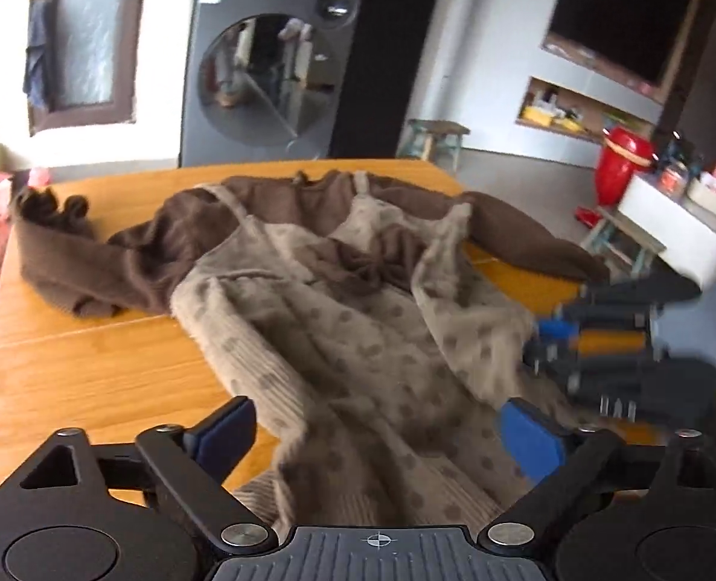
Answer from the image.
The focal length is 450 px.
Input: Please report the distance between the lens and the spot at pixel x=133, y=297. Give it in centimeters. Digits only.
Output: 32.1
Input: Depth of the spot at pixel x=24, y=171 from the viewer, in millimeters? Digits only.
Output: 1415
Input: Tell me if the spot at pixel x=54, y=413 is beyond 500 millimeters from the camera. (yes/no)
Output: no
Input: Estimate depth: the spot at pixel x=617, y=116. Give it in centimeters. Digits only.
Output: 287.1
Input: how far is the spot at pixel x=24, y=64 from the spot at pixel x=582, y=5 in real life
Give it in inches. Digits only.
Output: 117.8
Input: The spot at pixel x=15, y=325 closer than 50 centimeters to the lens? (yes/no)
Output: yes
